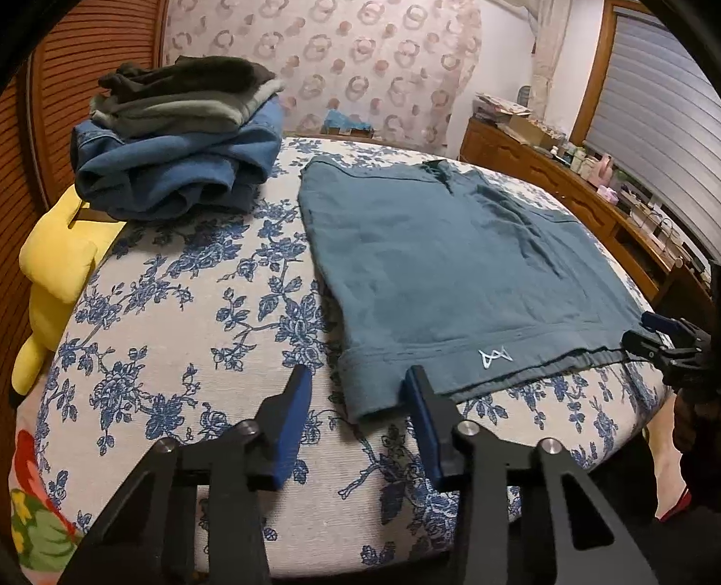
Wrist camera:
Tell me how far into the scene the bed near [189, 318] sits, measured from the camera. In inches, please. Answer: about 5.5 in
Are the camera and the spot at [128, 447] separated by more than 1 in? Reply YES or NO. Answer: YES
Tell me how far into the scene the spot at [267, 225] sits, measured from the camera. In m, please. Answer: about 0.211 m
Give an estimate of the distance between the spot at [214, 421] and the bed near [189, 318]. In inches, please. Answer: about 2.5 in
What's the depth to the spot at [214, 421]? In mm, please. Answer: about 105 mm
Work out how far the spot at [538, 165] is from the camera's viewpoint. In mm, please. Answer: about 1429 mm
